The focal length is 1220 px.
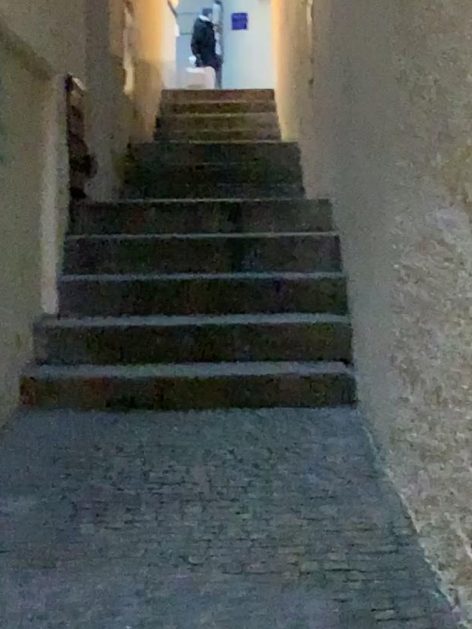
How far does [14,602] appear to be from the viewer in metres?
2.74

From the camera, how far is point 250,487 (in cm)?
368

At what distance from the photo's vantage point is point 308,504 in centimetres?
349

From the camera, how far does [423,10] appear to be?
9.07 feet

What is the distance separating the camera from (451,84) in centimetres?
242

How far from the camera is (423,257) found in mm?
2816

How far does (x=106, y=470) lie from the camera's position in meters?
3.96

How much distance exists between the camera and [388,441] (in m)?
3.75

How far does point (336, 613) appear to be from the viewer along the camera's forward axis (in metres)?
2.62
